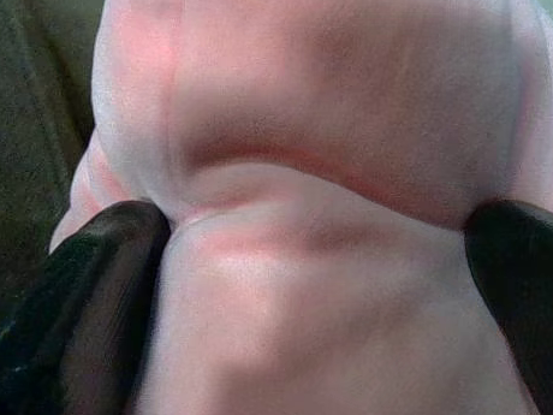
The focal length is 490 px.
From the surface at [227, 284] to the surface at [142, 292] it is 1.7 cm.
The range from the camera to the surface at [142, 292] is 8.6 cm.
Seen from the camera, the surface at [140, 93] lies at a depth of 8.6 cm.
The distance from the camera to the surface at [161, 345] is 8.1 cm.
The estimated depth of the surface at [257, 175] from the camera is 8.5 cm.
